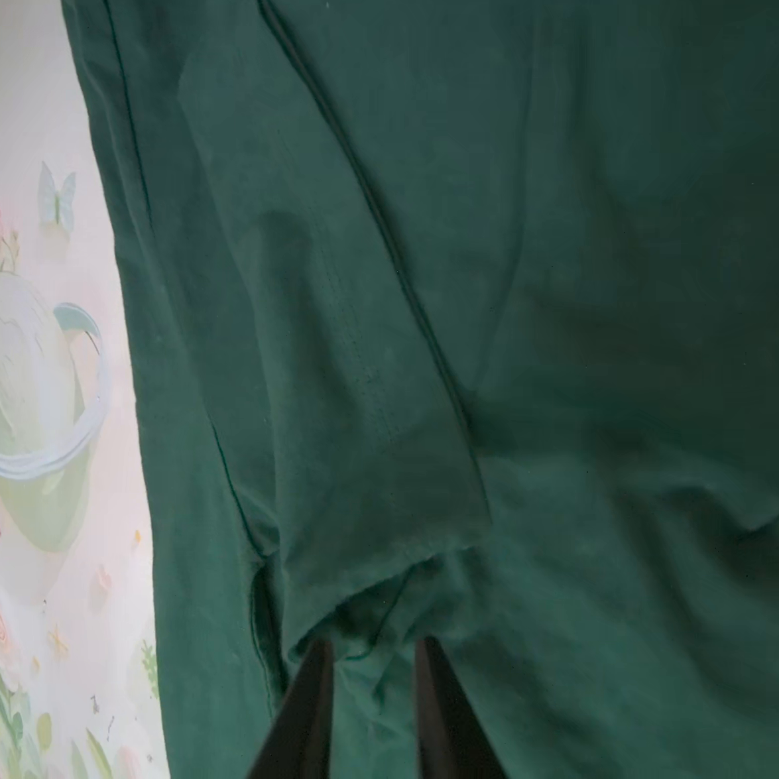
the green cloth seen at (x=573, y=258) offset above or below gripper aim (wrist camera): 67 mm up
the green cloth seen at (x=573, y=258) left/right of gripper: Right
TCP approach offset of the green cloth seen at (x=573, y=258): 56 mm
